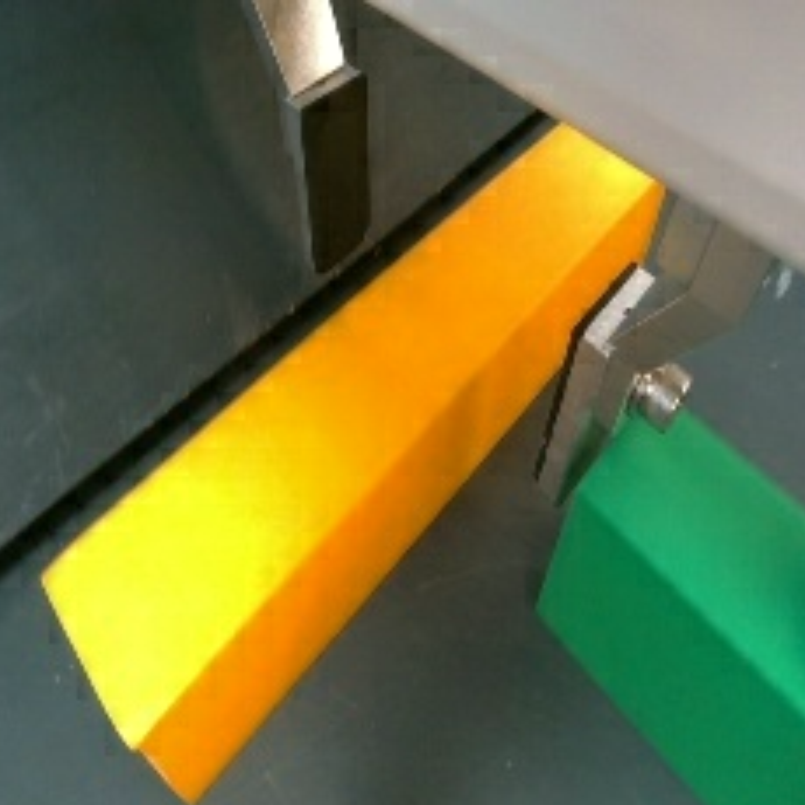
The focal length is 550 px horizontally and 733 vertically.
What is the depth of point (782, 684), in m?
0.092
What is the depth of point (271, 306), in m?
0.183
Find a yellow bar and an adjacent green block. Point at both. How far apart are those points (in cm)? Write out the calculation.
Yellow bar: pixel (190, 607), depth ≈ 10.7 cm
Adjacent green block: pixel (712, 607), depth ≈ 9.8 cm
Difference in the image plane ≈ 9.8 cm
Depth difference = 10.7 - 9.8 = 0.9 cm
Distance = √(difference in the image plane² + depth difference²) = √(9.8² + 0.9²) = 9.8 cm
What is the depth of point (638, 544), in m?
0.104
